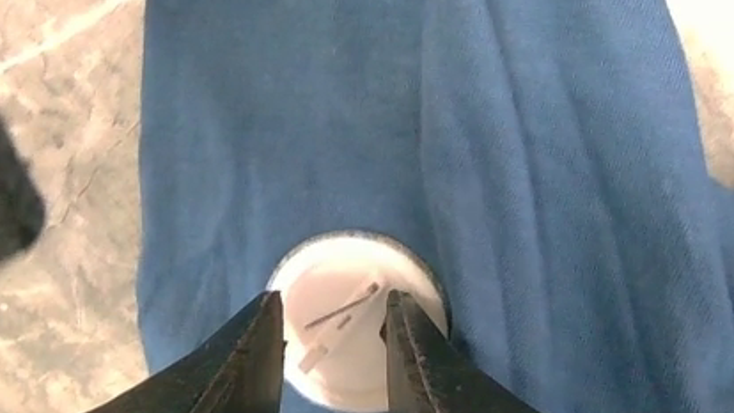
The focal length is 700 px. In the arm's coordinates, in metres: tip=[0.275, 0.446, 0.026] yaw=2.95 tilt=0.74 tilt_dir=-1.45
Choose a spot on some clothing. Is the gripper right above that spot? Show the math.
Clothing: at (412, 41)
Going straight down, the gripper lands at: (335, 307)
Error right in the picture ≈ 0.017 m
Error up in the picture ≈ 0.054 m
Picture right, in the arm's axes = (cos(yaw), sin(yaw)) = (cos(2.95), sin(2.95)) = (-0.982, 0.190)
Picture up, in the arm's axes = (-sin(yaw), cos(yaw)) = (-0.190, -0.982)
Move = error right × picture right + error up × picture up = 0.017 × (-0.982, 0.190) + 0.054 × (-0.190, -0.982) = (-0.027, -0.050) m
Target = tip + move = (0.275, 0.446) + (-0.027, -0.050) = (0.248, 0.396) m
Distance to move = √((-0.027)² + (-0.050)²) = 0.057 m
Lined up (within 0.02 m)? 0.057 ≥ 0.02, so no
